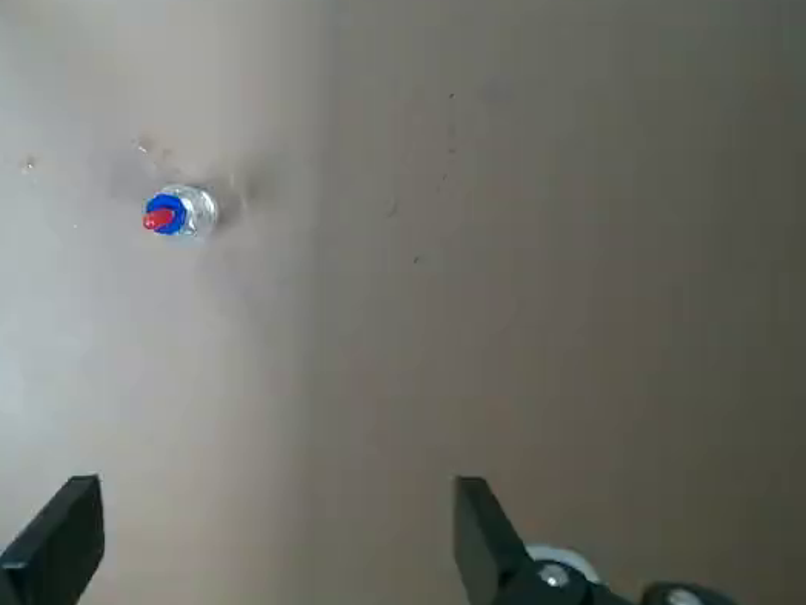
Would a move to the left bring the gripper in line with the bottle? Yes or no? Yes
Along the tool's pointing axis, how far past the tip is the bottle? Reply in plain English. Close to 14.9 inches.
